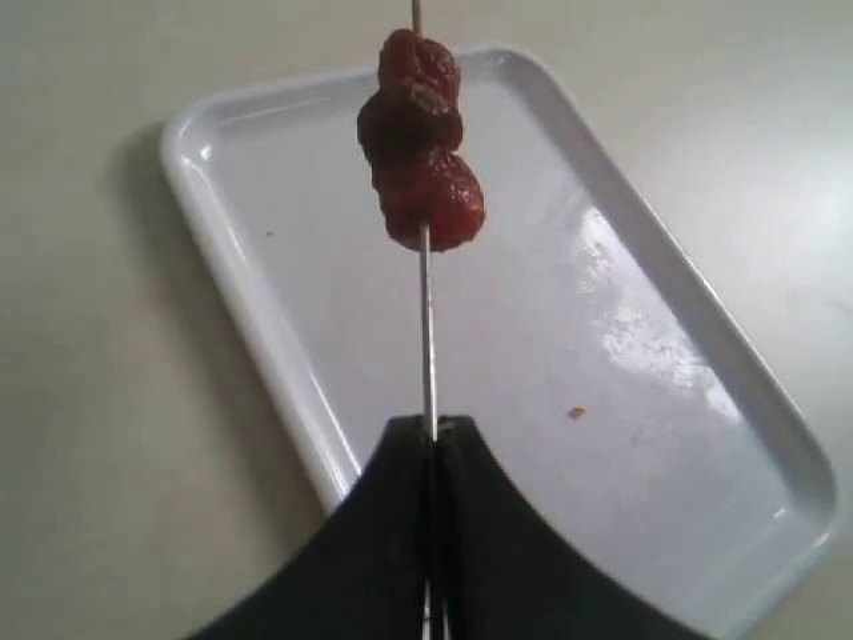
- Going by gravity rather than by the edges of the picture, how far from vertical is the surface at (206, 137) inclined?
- 64°
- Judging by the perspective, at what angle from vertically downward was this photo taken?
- 31°
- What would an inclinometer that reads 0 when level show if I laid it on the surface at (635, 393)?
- 0°
